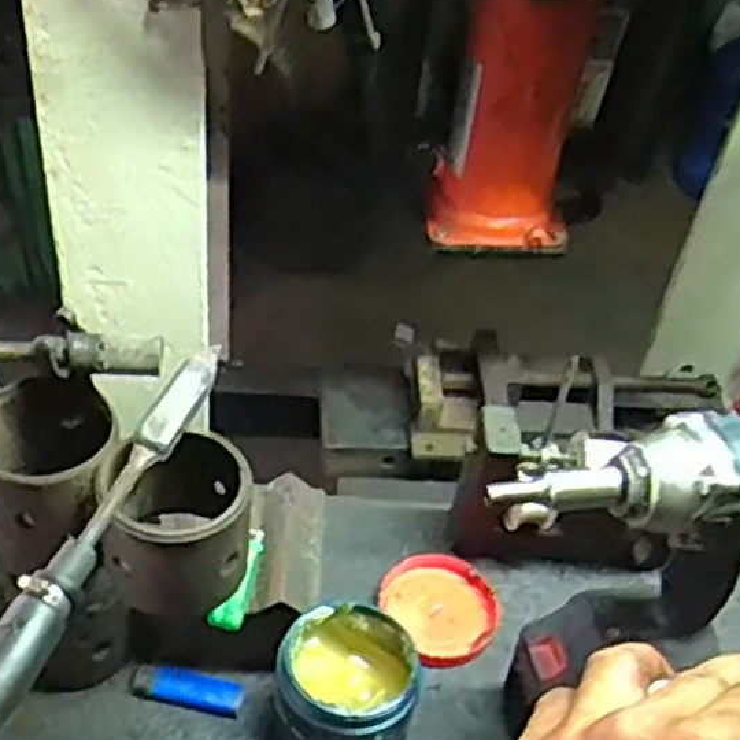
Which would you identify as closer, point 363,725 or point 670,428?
point 670,428

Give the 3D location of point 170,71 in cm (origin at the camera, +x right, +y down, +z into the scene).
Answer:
(-14.8, -21.8, 75.9)

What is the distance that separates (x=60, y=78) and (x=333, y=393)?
541mm

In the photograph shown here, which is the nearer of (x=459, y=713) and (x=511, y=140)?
(x=459, y=713)

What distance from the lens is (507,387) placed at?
1194 mm

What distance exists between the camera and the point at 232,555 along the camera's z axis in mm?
582

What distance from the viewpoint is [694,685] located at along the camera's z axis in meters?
0.349

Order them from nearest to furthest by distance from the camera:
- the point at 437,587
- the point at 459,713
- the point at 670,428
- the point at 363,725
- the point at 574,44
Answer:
the point at 670,428 < the point at 363,725 < the point at 459,713 < the point at 437,587 < the point at 574,44

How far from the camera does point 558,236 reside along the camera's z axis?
3.280ft

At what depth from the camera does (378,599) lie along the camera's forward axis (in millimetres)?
804

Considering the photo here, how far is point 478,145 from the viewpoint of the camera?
97.9 cm

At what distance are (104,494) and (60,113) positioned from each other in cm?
35.3

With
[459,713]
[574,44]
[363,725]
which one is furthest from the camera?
[574,44]

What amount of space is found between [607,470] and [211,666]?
33.2cm

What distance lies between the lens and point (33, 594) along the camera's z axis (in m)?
0.489

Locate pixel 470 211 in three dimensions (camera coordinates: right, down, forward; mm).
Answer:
(92, -147, 1000)

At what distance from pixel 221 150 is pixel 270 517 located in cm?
54.3

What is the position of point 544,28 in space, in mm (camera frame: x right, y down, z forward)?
(140, -279, 896)

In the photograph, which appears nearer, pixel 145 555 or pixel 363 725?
pixel 145 555

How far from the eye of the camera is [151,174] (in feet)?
2.702

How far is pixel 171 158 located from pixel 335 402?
45.1 centimetres

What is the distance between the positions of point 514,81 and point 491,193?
0.336 feet

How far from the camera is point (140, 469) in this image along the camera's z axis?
0.563 metres
